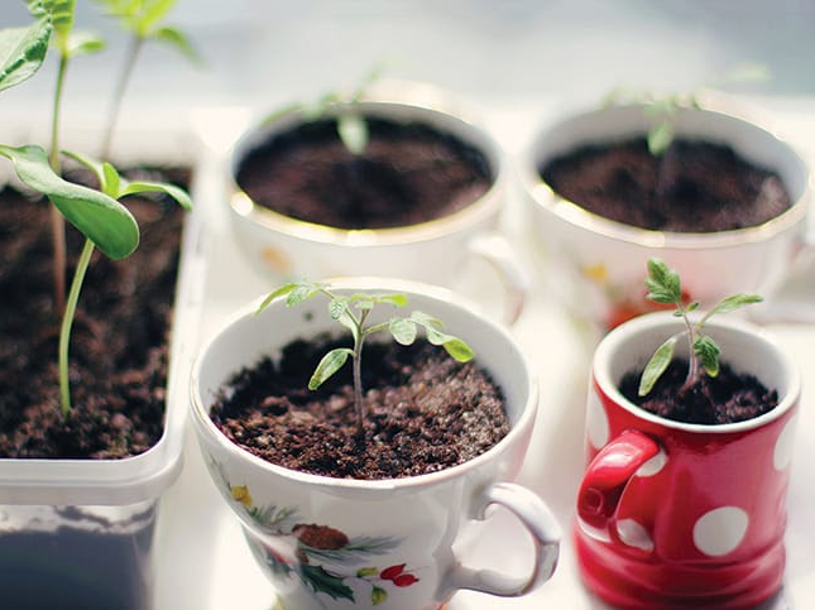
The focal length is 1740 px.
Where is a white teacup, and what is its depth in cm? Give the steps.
Location: (389, 243)
Edges: (230, 210), (498, 212)
Size in pixels = √((498 − 230)² + (212 − 210)²) = 268 px
Real size ≈ 8.6 cm
Distance from the camera = focal length × real size / size in pixels = 1740 × 8.6 / 268 = 55.8 cm
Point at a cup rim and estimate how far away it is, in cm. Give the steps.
Location: (373, 484)
Edges: (191, 406), (537, 390)
Size in pixels = √((537 − 191)² + (406 − 390)²) = 346 px
Real size ≈ 8.9 cm
Distance from the camera = focal length × real size / size in pixels = 1740 × 8.9 / 346 = 44.8 cm
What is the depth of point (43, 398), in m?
0.51
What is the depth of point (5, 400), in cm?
50.6
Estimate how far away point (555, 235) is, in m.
0.55
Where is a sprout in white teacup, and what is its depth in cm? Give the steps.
Location: (355, 323)
Edges: (259, 308), (471, 354)
Size in pixels = √((471 − 259)² + (354 − 308)²) = 217 px
Real size ≈ 5.6 cm
Distance from the camera = focal length × real size / size in pixels = 1740 × 5.6 / 217 = 44.9 cm
